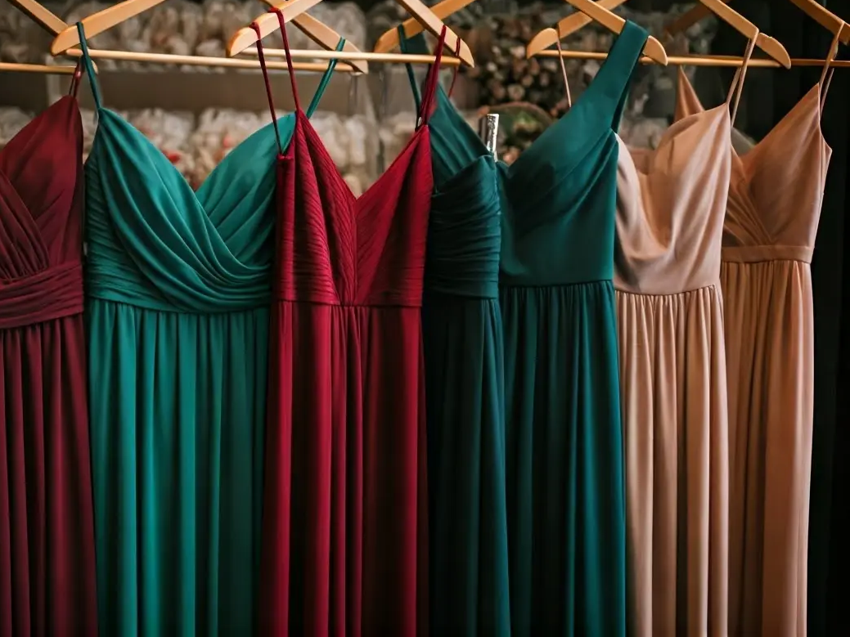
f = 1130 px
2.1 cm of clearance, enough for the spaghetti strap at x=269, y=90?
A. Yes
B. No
A
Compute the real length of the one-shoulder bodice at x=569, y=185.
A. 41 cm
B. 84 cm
A
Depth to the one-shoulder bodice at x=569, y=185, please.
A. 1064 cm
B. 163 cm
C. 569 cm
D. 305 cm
B
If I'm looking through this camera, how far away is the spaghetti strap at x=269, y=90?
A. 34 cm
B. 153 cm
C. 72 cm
B
